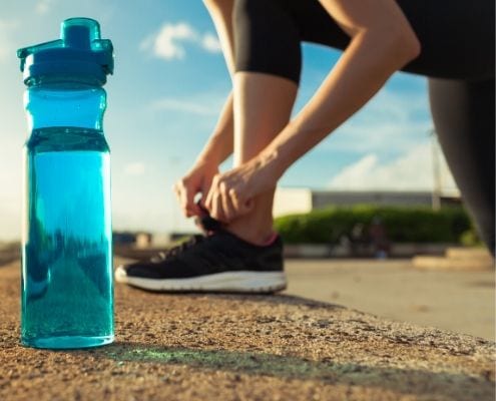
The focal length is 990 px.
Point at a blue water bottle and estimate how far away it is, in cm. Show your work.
Position in the image: (68, 192)
Edges: (65, 346), (71, 18)
Size in the image = sqrt((71 - 65)^2 + (346 - 18)^2) = 328 px
Real size: about 28.0 cm
Distance from the camera = focal length * real size / size in the image = 990 * 28.0 / 328 = 84.5 cm
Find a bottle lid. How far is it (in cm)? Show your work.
Position in the image: (70, 54)
Edges: (21, 63), (112, 46)
Size in the image = sqrt((112 - 21)^2 + (63 - 46)^2) = 93 px
Real size: about 8.0 cm
Distance from the camera = focal length * real size / size in the image = 990 * 8.0 / 93 = 85.2 cm
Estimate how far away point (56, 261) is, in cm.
83.3
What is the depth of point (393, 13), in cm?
106.2
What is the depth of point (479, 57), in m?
1.187
